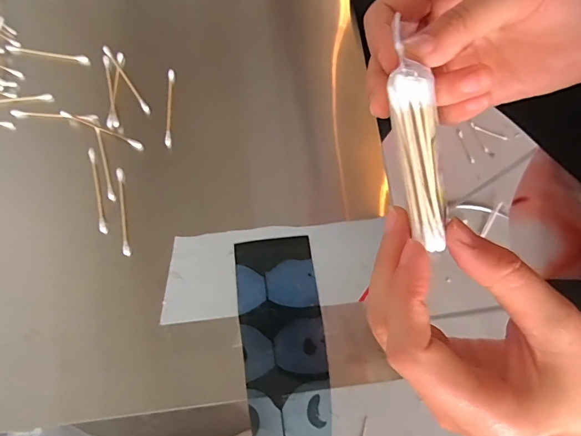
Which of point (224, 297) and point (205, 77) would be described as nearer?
point (224, 297)

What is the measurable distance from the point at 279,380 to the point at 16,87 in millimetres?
328

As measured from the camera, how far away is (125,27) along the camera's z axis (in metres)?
0.50

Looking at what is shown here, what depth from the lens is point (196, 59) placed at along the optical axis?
53.6cm

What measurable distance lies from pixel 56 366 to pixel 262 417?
153 mm

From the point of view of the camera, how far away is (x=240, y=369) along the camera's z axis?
0.989 feet

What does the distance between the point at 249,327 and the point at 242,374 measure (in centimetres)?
3.4

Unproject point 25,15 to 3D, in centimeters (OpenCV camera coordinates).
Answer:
(-28.8, -22.1, 44.7)

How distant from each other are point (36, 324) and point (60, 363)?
0.04 meters

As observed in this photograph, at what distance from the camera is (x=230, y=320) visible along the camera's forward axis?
310 millimetres

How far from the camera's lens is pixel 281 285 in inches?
12.52

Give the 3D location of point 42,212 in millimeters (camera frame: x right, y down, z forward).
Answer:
(-199, -5, 331)

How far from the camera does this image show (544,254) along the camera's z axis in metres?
0.36

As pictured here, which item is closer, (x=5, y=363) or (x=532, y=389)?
(x=532, y=389)

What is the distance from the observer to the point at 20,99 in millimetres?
346

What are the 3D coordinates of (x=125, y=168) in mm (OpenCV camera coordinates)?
(-137, -41, 341)

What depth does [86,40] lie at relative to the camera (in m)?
0.48

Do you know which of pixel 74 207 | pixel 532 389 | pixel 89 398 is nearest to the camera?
pixel 532 389

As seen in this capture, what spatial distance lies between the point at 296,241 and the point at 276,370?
0.322ft

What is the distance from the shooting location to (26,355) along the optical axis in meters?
0.30

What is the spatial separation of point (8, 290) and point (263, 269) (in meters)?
0.20

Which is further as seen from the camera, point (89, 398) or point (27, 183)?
point (27, 183)

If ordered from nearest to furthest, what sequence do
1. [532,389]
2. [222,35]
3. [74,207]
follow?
[532,389]
[74,207]
[222,35]
